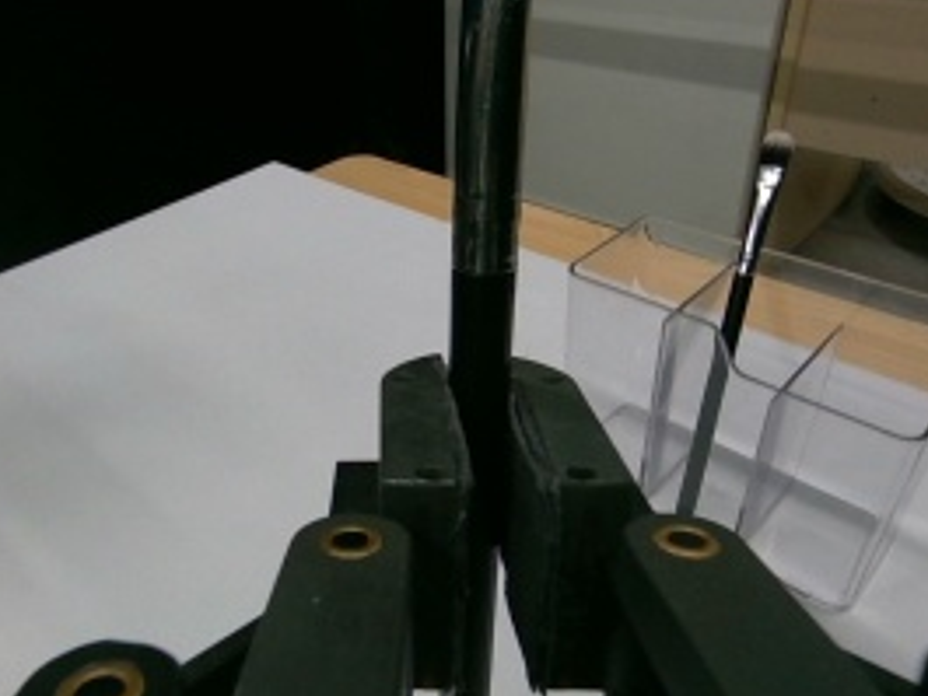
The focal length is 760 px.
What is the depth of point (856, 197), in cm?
186.0
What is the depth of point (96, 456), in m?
0.377
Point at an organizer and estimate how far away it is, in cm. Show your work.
Pixel: (775, 435)
Opposite edges: (573, 301), (923, 470)
Apparent size = √((923 - 573)² + (470 - 301)²) = 389 px
True size ≈ 12.5 cm
Depth = focal length · true size / apparent size = 760 · 12.5 / 389 = 24.4 cm
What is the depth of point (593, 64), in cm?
152.6
